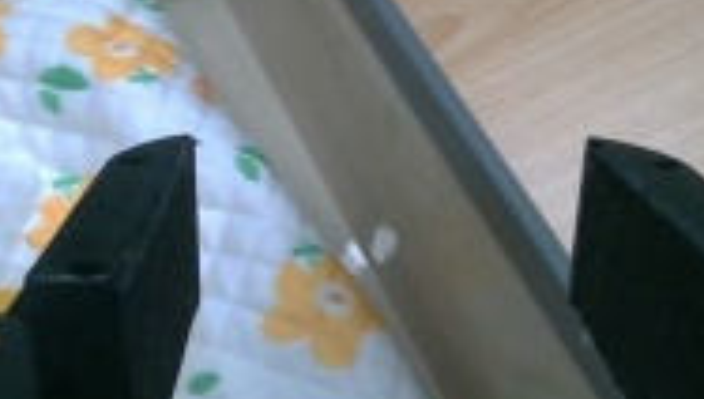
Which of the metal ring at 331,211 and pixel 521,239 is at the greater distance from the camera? no metal ring visible
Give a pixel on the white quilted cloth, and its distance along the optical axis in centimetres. 246,246, 20 centimeters
